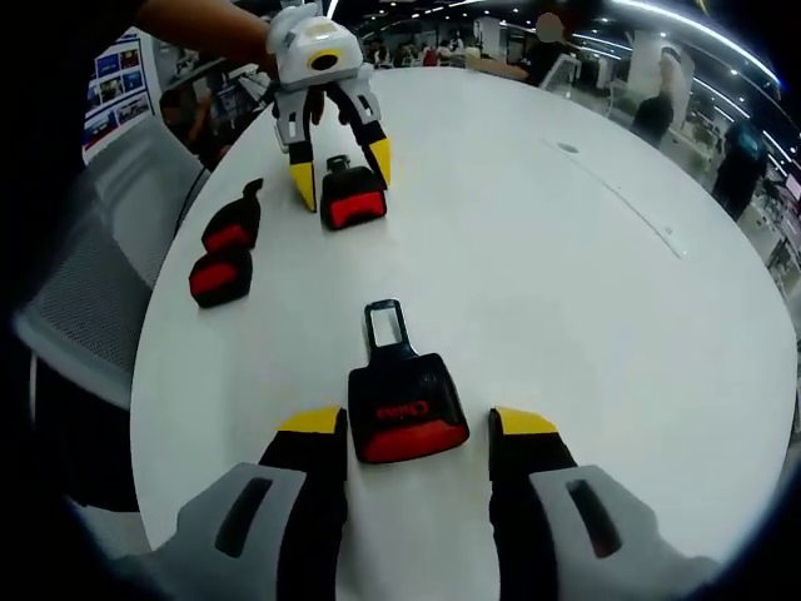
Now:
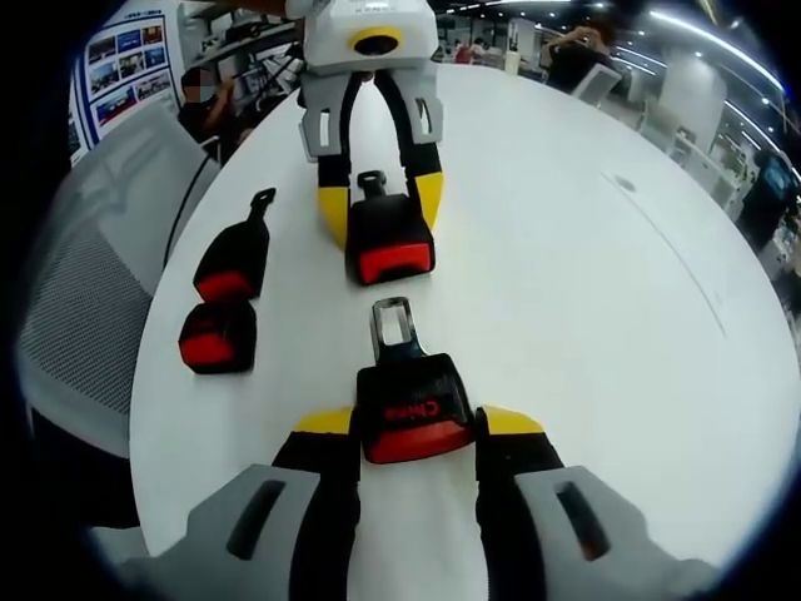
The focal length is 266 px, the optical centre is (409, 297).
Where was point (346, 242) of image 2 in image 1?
[319, 203]
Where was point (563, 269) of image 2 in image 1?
[498, 203]
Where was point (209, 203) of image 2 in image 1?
[204, 198]
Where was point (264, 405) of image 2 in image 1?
[257, 316]
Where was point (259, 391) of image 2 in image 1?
[253, 308]
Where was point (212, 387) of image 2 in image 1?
[213, 317]
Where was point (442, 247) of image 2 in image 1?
[396, 197]
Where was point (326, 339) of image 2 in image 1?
[306, 264]
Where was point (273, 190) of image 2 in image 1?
[261, 180]
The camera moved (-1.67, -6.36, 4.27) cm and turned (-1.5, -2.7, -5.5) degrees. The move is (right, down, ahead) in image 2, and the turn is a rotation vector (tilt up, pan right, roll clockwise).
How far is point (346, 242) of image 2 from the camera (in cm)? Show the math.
Same point in image 1: (319, 203)
Lens distortion: too large to triangulate
Depth ≈ 18.7 cm
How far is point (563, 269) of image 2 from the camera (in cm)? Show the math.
Same point in image 1: (498, 203)
Lens distortion: too large to triangulate
Depth ≈ 18.0 cm
